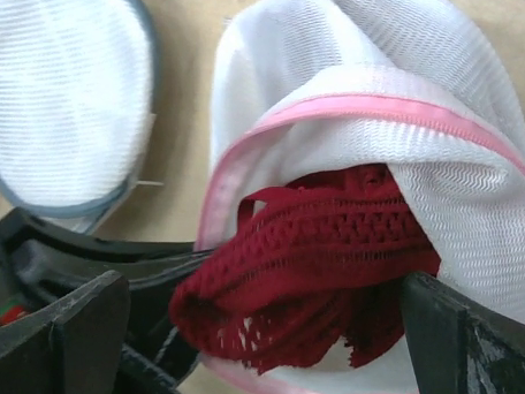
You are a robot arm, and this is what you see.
[request] How far is the laundry bag at 359,77 displaced sideways from the gripper fingers?
[reply] Right 2.6 cm
[request] Could you estimate how far the laundry bag at 359,77 is from the camera?
[reply] 13.7 cm
